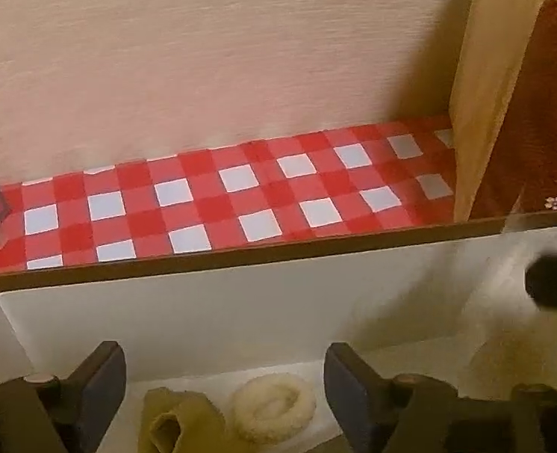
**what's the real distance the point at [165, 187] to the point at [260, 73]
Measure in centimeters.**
approximately 12.4 centimeters

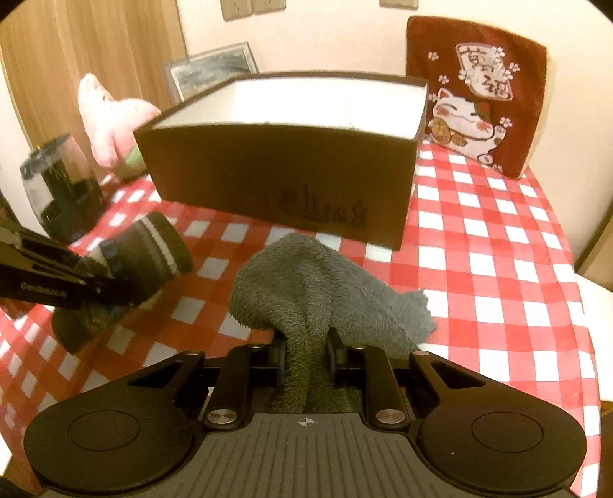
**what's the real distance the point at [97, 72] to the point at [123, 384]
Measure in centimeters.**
approximately 64.8 centimeters

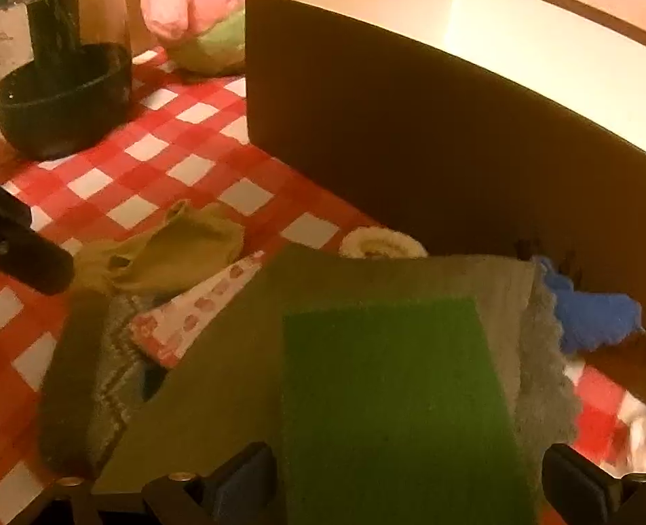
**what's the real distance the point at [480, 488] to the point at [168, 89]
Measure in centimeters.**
approximately 43.4 centimeters

